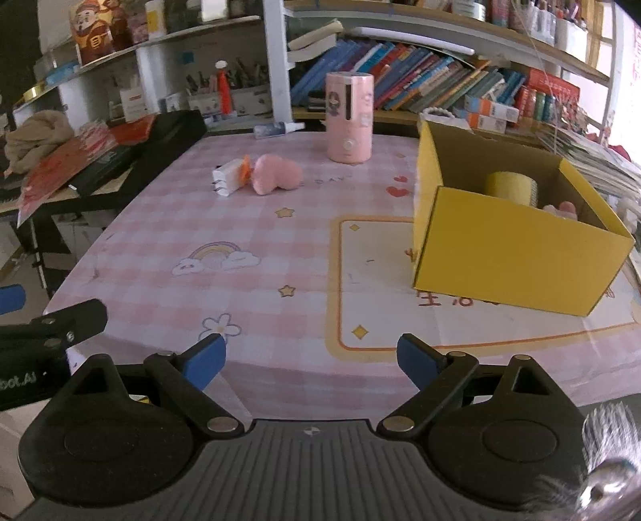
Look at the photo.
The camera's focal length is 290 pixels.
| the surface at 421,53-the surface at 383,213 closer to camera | the surface at 383,213 |
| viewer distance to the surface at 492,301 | 277 millimetres |
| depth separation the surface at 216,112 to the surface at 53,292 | 169 millimetres |
